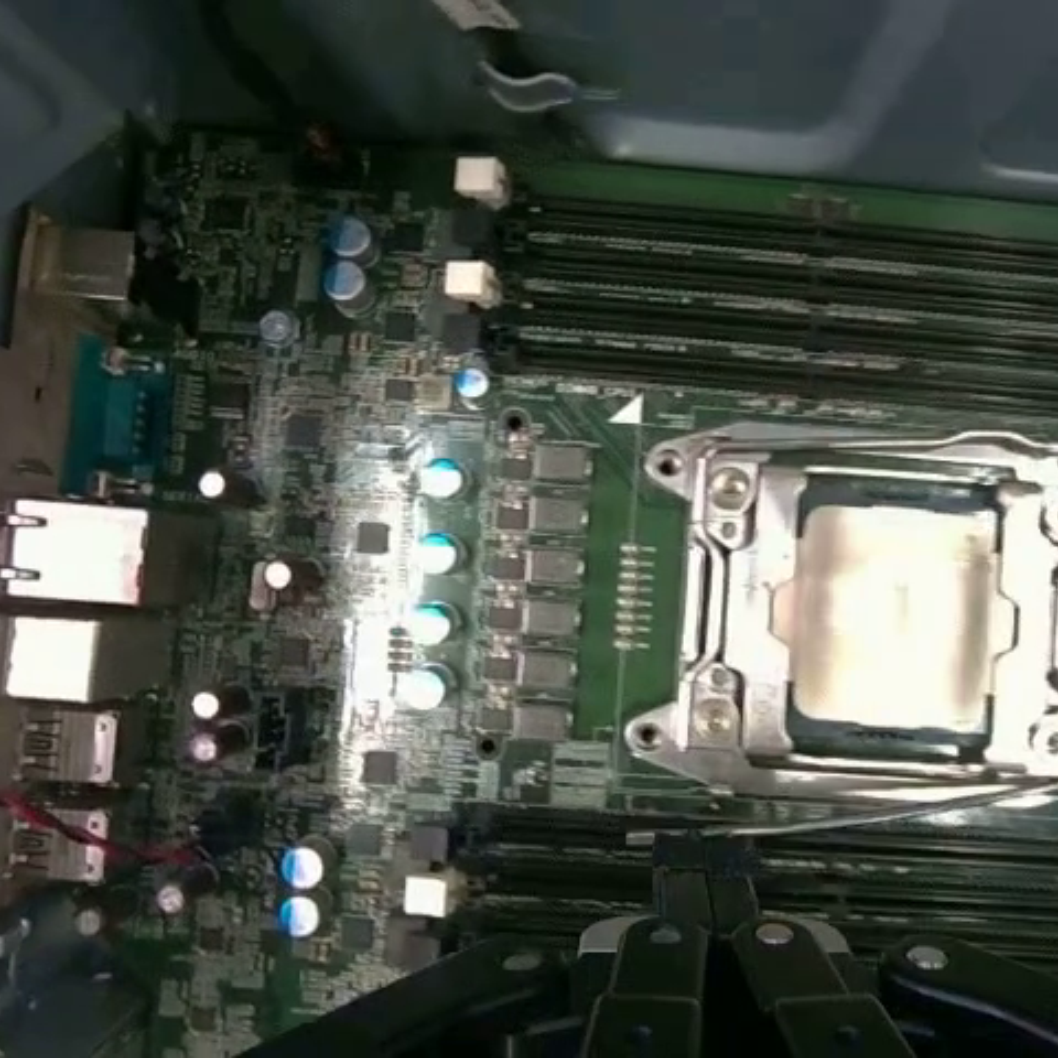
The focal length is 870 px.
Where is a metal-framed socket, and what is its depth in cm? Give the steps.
Pixel: (706, 607)
Opposite edges: (870, 800), (888, 439)
Span in the image = sqrt((888 - 870)**2 + (800 - 439)**2) = 361 px
Real span ~ 7.5 cm
Distance from the camera = focal length * real span / span in the image = 870 * 7.5 / 361 = 18.1 cm
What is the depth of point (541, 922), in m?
0.17
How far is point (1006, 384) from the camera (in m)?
0.18
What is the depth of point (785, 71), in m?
0.16
